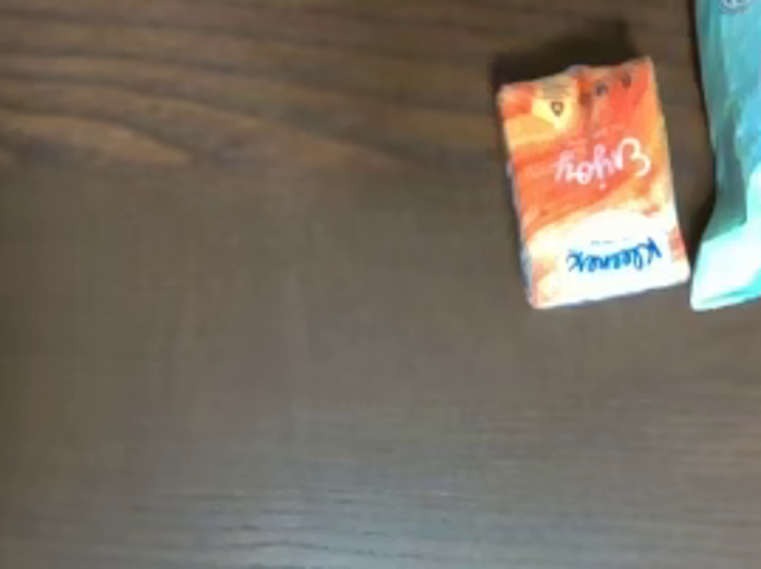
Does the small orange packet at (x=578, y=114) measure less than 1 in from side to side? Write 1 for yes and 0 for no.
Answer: 0
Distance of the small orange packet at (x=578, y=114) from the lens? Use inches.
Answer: approx. 11.6 in
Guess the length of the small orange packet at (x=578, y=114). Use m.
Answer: approx. 0.074 m
